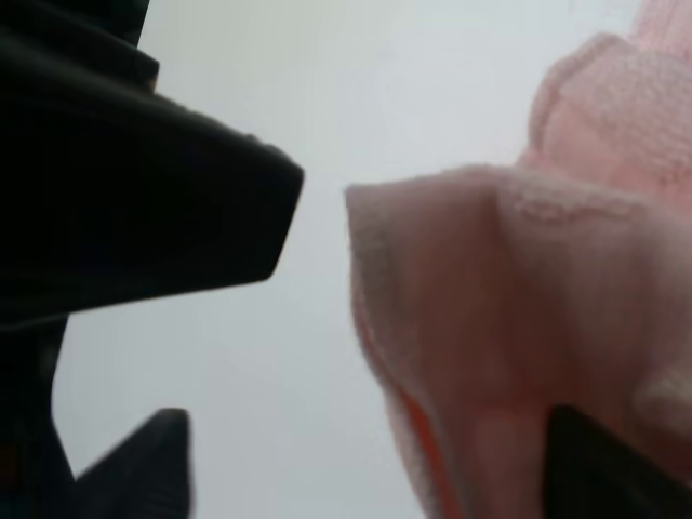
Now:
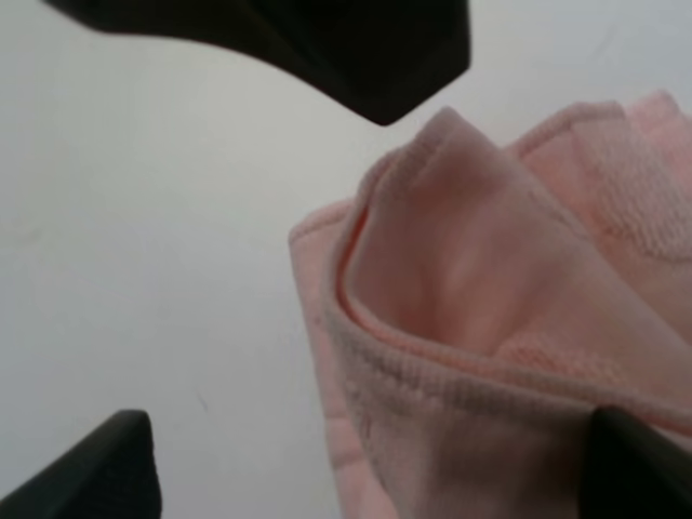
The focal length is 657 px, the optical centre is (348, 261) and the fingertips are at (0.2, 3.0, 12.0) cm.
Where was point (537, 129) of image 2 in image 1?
[532, 118]
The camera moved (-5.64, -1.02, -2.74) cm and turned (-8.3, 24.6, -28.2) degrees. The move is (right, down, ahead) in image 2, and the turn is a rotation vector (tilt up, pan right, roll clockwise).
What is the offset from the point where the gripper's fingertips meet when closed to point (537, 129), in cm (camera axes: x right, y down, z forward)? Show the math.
Same point in image 1: (532, 118)
Lens distortion: small
Without the rotation = (532, 118) rotated by (8.3, -24.6, 28.2) degrees = (325, 62)
Disparity in x = 325 - 537 = -212 px
Pixels from centre = 325 - 348 = -23 px
Depth = (focal length × move right - pixels from centre × move ahead) / disparity = (657 × (-5.64) - (-23) × (-2.74)) / (-212) = (-3705.48 - 63.02) / (-212) = -3768.5 / (-212) = 17.8 cm
Right of the camera = (x - centre x) × depth / focal length = (537 - 348) × 17.8 / 657 = 5.1 cm
Down from the camera = (y - centre y) × depth / focal length = (129 - 261) × 17.8 / 657 = -3.6 cm
Offset = (right, down, depth) - fingertips = (5.1, -3.6, 17.8) - (0.2, 3.0, 12.0) = (4.9, -6.6, 5.8) cm
If I closed now, would that point be between the fingertips? no
